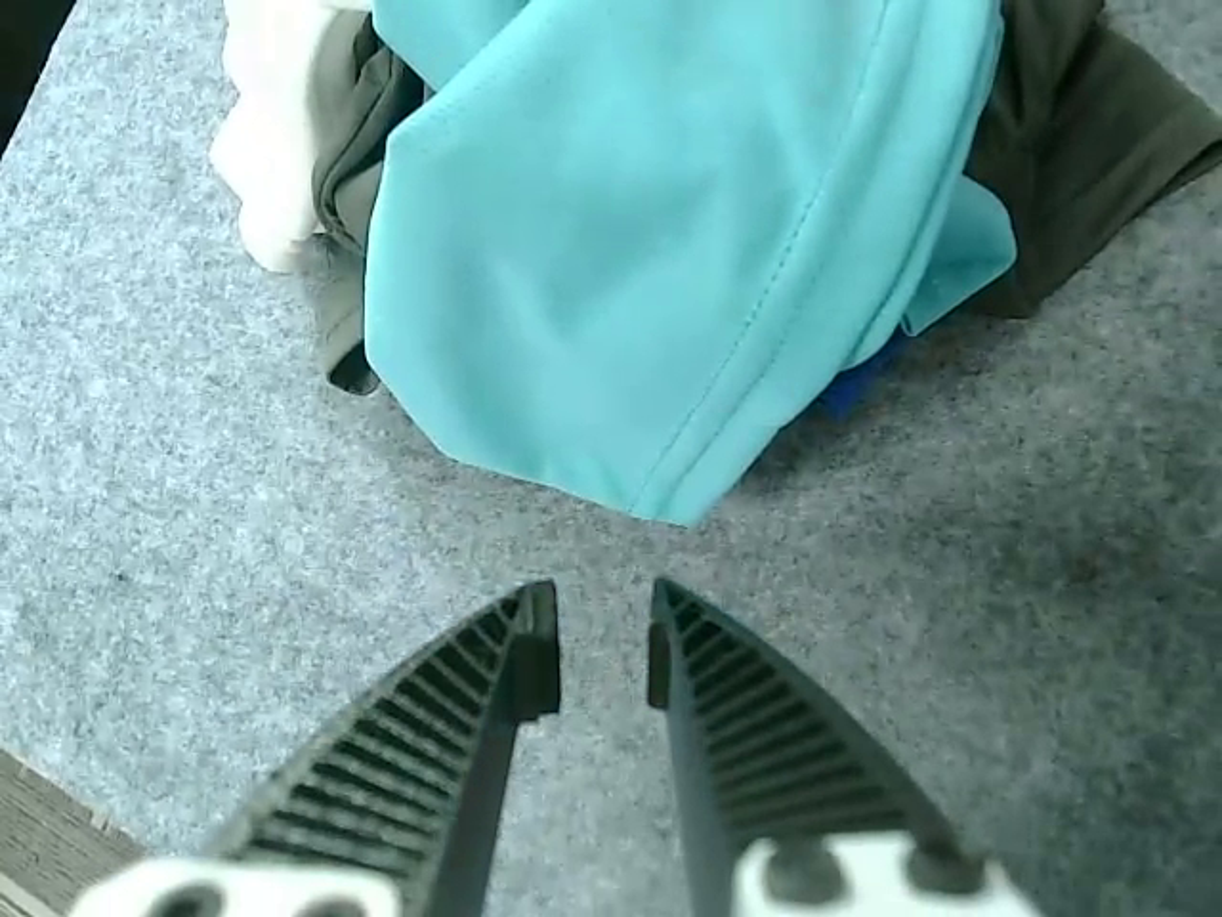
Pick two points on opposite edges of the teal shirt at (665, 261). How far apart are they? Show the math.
Actual size ≈ 14.2 cm
Edges: (369, 261), (1011, 261)
Size in pixels = 1011 - 369 = 642 px
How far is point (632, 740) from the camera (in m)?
0.26
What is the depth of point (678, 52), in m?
0.14
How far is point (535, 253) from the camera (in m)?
0.15
